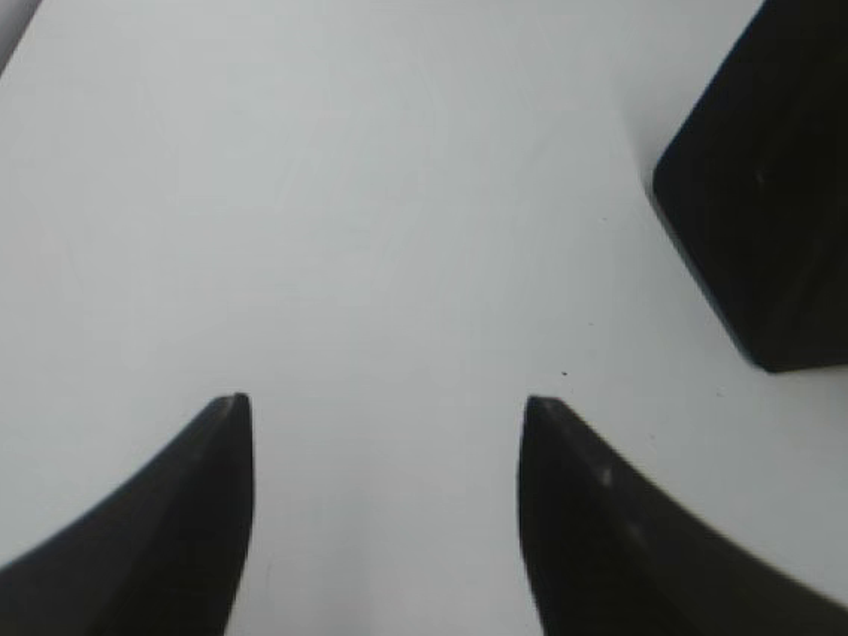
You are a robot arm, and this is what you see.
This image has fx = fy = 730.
<question>Compute the distance between the fingertips and the bag near (x=774, y=205).
(a) 13 inches
(b) 9 inches</question>
<answer>a</answer>
